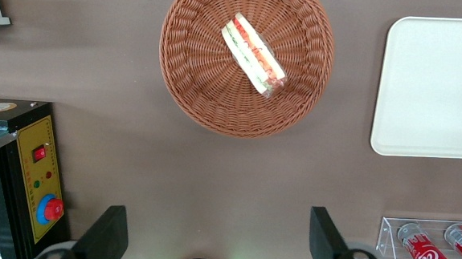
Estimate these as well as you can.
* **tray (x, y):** (443, 87)
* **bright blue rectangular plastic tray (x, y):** not in this picture
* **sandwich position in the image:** (253, 56)
